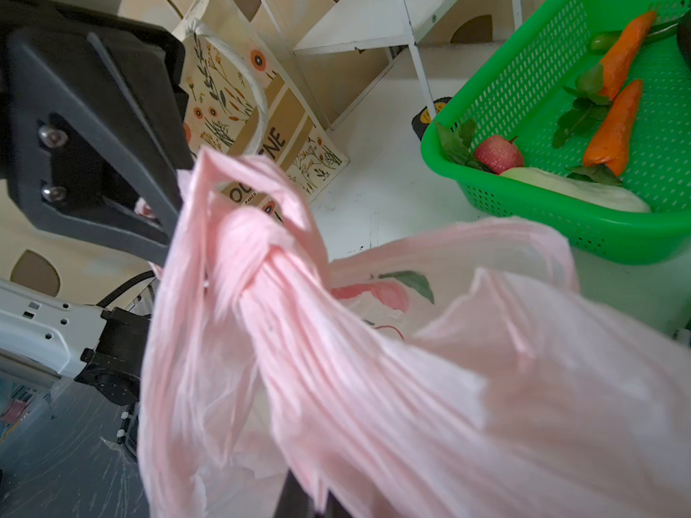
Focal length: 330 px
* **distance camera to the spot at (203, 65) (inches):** 15.9
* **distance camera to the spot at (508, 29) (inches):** 24.3
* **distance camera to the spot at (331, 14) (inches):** 23.7
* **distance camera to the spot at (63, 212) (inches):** 4.4
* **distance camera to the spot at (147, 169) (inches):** 3.9
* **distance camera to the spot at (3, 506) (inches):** 19.2
